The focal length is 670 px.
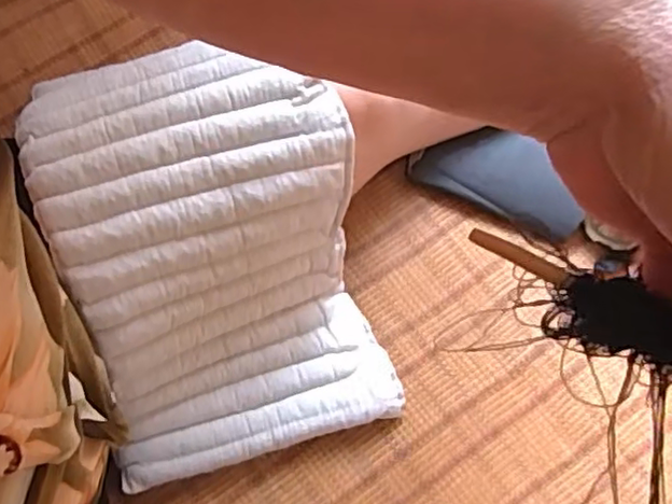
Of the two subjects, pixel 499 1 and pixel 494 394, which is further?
pixel 494 394

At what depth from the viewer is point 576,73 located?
0.187 meters

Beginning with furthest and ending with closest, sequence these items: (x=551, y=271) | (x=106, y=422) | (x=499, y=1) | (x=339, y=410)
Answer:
(x=339, y=410) > (x=106, y=422) > (x=551, y=271) > (x=499, y=1)

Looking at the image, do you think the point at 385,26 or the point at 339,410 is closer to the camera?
the point at 385,26

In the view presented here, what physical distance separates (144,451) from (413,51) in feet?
1.280

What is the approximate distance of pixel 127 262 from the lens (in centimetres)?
42.3

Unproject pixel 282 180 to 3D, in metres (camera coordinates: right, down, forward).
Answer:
(-0.038, -0.048, 0.459)

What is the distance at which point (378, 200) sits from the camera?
61.1cm

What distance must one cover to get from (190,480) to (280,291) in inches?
6.64

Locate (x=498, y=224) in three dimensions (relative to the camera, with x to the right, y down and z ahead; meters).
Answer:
(0.136, -0.024, 0.625)

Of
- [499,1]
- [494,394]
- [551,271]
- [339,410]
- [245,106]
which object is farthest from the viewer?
[494,394]

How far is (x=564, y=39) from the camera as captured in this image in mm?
184

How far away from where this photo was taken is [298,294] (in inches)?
20.80

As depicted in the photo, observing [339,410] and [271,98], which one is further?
[339,410]

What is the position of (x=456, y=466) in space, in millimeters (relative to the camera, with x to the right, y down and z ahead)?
(90, 169, 553)

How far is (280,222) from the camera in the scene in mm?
473

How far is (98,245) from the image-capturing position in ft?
1.362

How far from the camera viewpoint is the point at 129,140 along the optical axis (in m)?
0.429

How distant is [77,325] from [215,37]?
0.747 feet

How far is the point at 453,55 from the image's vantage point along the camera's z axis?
20.4 centimetres

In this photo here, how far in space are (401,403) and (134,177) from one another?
27.4cm

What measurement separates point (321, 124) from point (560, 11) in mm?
294

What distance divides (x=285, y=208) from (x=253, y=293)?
0.071 meters
